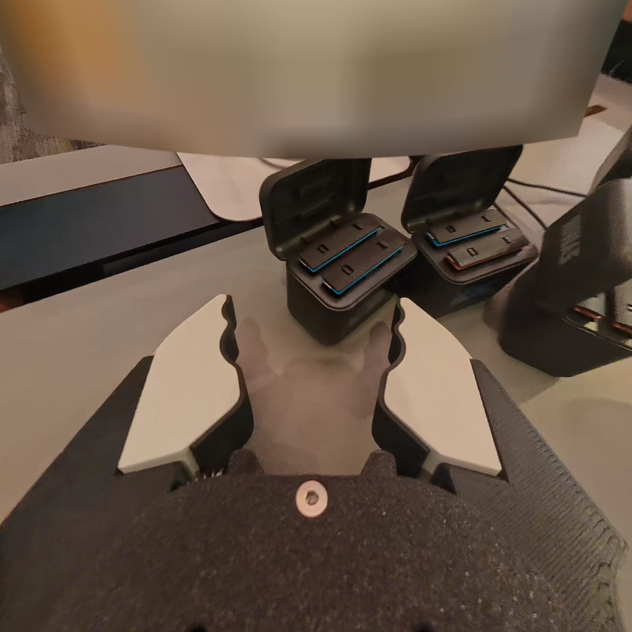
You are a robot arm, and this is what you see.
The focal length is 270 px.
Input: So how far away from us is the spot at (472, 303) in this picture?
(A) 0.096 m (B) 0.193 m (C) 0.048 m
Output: B
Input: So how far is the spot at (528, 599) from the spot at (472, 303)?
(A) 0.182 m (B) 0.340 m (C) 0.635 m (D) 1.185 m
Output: A
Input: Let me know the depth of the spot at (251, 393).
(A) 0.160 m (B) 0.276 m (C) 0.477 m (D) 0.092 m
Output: A
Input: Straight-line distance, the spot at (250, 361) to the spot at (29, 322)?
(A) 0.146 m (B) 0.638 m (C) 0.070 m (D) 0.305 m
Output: A
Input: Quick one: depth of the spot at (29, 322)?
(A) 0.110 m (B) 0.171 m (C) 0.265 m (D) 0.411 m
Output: B
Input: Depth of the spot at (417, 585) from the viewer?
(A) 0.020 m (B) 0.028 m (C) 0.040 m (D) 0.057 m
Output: C
